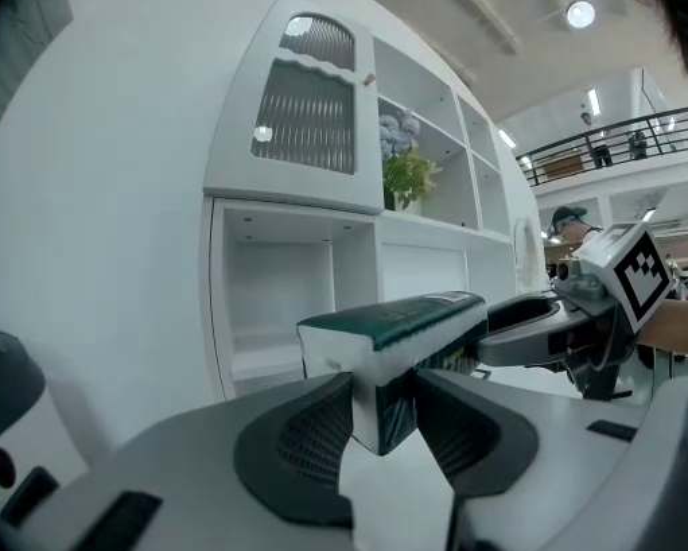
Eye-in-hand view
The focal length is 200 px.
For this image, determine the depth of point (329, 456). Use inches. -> 3.0
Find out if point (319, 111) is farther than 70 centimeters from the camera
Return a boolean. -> False
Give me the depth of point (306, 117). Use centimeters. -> 31.9
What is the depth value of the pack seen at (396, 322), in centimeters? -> 9.6
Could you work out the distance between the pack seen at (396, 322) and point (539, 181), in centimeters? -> 525.5
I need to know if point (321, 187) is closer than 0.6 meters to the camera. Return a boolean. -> True
